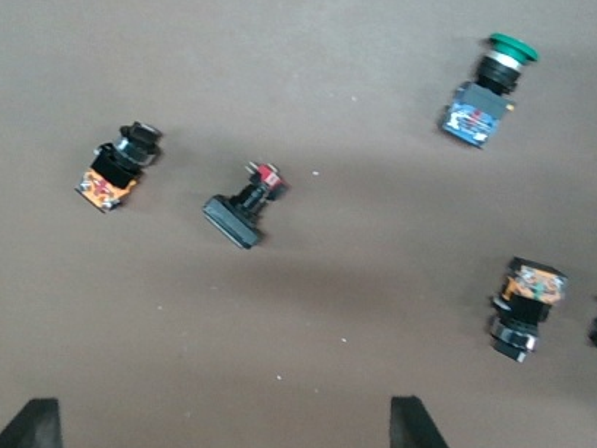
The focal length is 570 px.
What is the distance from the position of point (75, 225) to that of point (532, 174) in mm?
381

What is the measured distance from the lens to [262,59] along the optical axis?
1.456 ft

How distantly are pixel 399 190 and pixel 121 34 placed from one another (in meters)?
0.258

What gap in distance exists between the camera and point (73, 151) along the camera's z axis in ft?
1.547

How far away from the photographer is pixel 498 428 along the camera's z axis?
1.627ft

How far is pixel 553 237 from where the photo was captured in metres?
0.457

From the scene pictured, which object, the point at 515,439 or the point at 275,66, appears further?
the point at 515,439

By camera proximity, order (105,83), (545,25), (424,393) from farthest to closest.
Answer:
(424,393), (105,83), (545,25)

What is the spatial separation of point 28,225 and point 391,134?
325 mm

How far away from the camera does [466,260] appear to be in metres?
0.466

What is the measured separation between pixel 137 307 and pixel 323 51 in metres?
0.271

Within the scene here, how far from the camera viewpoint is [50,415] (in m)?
0.143

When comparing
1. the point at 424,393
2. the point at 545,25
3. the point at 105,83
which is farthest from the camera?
the point at 424,393

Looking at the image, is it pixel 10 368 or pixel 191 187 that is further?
pixel 10 368

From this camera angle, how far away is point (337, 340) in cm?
49.0

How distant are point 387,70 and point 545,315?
8.87 inches

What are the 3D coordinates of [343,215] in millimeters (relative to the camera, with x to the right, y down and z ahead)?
(36, -7, 466)

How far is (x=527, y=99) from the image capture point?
0.436m

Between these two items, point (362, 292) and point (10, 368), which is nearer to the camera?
point (362, 292)

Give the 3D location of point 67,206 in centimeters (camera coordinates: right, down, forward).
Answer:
(-20.3, -1.5, 48.3)

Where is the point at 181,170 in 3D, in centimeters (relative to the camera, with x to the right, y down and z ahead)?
(-9.8, -4.5, 46.8)

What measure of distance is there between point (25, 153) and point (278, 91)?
22.8 cm

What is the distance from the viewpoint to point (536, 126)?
44.0cm
